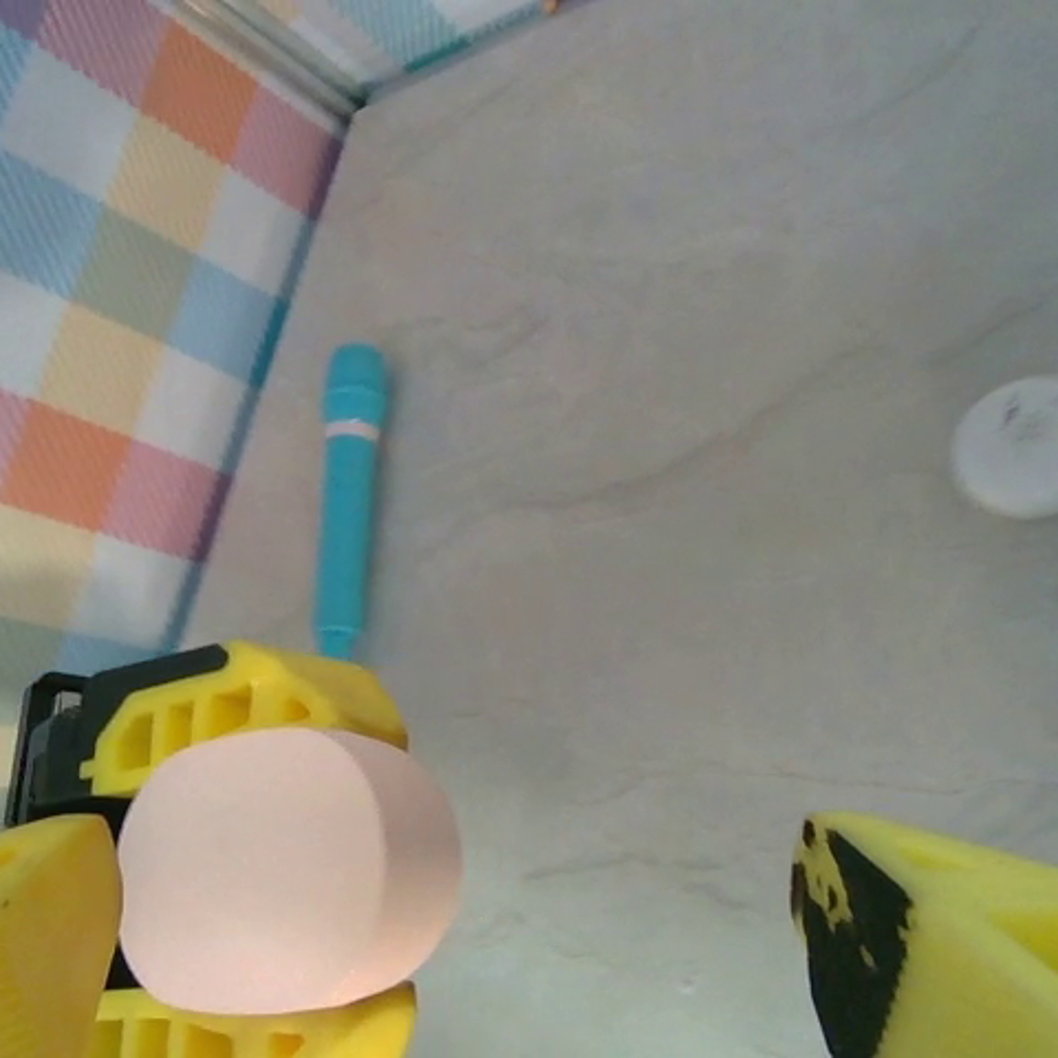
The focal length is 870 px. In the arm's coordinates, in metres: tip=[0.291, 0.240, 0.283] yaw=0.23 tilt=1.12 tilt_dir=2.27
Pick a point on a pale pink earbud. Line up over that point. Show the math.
Pale pink earbud: pixel (289, 858)
Spot straight below the gripper: (1054, 930)
Gap right in the image ≈ -0.039 m
Gap up in the image ≈ 0.004 m
Image right, in the arm's axes = (cos(yaw), sin(yaw)) = (cos(0.23), sin(0.23)) = (0.974, 0.228)
Image up, in the arm's axes = (-sin(yaw), cos(yaw)) = (-0.228, 0.974)
Move = gap right × image right + gap up × image up = -0.039 × (0.974, 0.228) + 0.004 × (-0.228, 0.974) = (-0.039, -0.005) m
New position = tip + move = (0.291, 0.240) + (-0.039, -0.005) = (0.252, 0.235) m
Length of the move = √((-0.039)² + (-0.005)²) = 0.039 m
Lined up already (within 0.02 m)? 0.039 ≥ 0.02, so no
